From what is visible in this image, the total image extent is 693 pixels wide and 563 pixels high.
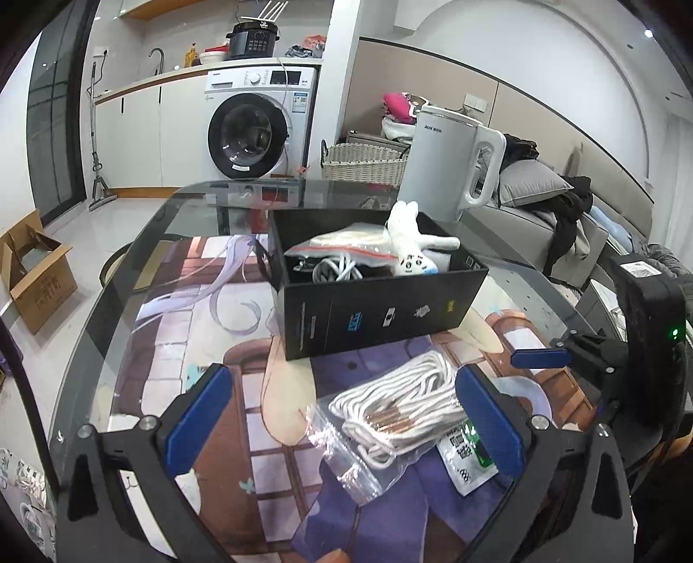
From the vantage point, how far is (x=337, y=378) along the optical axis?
0.193 metres

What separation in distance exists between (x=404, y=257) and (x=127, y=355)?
258 millimetres

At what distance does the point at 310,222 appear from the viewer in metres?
0.257

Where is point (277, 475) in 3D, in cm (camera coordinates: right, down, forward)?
(-4.1, 11.3, 12.7)

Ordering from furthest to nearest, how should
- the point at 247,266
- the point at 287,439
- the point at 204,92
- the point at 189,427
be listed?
the point at 204,92 → the point at 247,266 → the point at 287,439 → the point at 189,427

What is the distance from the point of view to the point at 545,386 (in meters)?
0.203

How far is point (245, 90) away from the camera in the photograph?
1004 mm

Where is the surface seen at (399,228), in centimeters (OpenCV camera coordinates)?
(5.3, -5.7, 24.9)

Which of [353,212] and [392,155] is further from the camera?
[392,155]

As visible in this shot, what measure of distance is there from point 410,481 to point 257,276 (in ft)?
0.784

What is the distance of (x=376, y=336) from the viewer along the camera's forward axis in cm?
21.5

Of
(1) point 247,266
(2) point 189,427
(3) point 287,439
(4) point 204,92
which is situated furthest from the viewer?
(4) point 204,92

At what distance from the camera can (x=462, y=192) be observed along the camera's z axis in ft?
1.554

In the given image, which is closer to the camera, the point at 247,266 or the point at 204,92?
the point at 247,266

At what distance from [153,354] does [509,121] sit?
227.2cm

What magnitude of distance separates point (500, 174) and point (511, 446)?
1611 millimetres

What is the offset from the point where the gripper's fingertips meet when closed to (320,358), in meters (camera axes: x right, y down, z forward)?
(-0.019, 0.021, 0.075)

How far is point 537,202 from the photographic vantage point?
118.5 centimetres

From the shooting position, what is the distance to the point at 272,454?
138 millimetres

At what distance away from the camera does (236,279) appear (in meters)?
0.265

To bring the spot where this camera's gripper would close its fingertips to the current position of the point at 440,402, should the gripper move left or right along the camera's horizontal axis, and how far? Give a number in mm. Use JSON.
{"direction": "right", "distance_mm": 63}

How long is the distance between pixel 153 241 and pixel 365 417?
1.168 feet

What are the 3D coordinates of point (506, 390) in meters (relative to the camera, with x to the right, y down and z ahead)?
(0.148, 0.094, 0.198)

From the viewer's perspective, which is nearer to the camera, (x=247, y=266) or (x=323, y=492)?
(x=323, y=492)

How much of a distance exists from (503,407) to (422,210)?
0.487 metres

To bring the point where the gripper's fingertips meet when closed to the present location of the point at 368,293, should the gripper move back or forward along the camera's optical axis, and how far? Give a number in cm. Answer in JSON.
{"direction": "forward", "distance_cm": 4.7}

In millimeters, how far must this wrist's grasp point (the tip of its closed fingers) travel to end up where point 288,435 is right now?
74
